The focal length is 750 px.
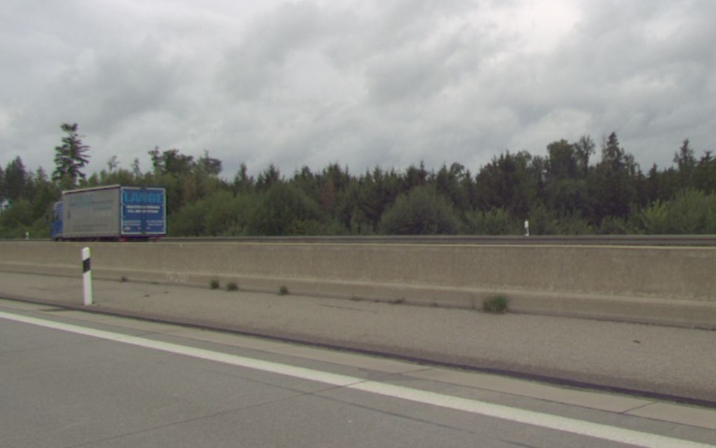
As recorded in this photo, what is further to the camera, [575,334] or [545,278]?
[545,278]

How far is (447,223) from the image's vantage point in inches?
2536

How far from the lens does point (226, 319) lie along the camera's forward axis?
12291 millimetres

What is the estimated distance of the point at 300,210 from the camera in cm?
7990

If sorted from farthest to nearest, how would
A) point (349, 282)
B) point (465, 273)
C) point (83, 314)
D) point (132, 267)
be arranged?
point (132, 267), point (83, 314), point (349, 282), point (465, 273)

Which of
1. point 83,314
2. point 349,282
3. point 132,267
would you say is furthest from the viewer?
point 132,267

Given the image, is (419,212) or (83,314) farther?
(419,212)

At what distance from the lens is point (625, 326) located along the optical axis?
332 inches

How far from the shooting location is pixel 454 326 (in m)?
9.66

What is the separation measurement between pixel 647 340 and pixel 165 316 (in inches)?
325

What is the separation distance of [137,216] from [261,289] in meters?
27.2

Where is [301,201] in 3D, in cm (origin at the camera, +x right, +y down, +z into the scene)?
(-577, -231, 8128)

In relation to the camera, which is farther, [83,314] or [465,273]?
[83,314]

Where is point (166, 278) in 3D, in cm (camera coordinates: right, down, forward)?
(-409, 115, 1695)

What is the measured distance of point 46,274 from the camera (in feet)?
72.1

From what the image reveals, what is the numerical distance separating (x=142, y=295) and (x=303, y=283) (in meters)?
4.36

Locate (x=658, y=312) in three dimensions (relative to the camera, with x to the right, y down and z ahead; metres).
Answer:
(3.49, 1.00, 8.34)

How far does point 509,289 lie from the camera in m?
10.0

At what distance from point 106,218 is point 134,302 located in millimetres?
28825

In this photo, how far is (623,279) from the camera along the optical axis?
8.76 meters

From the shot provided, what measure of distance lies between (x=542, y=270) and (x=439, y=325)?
1.54 meters

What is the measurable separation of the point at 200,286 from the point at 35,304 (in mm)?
3524

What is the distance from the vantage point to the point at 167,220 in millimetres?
40747
